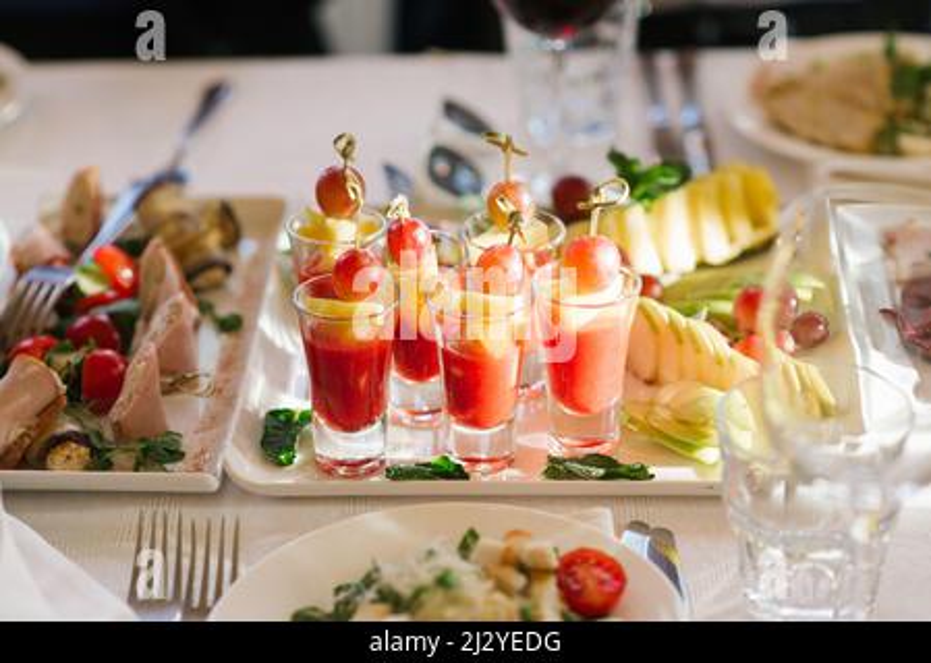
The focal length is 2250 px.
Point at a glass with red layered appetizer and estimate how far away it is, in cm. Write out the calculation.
Pixel: (587, 334)
Edge pixels: (579, 452), (600, 185)
Size in pixels = √((600 − 579)² + (452 − 185)²) = 268 px
Actual size ≈ 12.8 cm
Depth = focal length × actual size / size in pixels = 2250 × 12.8 / 268 = 107.5 cm
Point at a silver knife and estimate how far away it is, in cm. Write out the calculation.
Pixel: (693, 117)
Edge pixels: (683, 50), (701, 173)
Size in pixels = √((701 − 683)² + (173 − 50)²) = 124 px
Actual size ≈ 8.1 cm
Depth = focal length × actual size / size in pixels = 2250 × 8.1 / 124 = 147.0 cm
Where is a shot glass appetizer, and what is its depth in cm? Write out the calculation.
Pixel: (349, 359)
Edge pixels: (349, 475), (357, 235)
Size in pixels = √((357 − 349)² + (475 − 235)²) = 240 px
Actual size ≈ 11.2 cm
Depth = focal length × actual size / size in pixels = 2250 × 11.2 / 240 = 105.0 cm
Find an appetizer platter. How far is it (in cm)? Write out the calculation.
Pixel: (506, 384)
Edge pixels: (245, 384), (836, 284)
Size in pixels = √((836 − 245)² + (384 − 284)²) = 599 px
Actual size ≈ 29.2 cm
Depth = focal length × actual size / size in pixels = 2250 × 29.2 / 599 = 109.7 cm
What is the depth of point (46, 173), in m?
1.42
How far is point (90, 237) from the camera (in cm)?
131.6
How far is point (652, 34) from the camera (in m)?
1.79
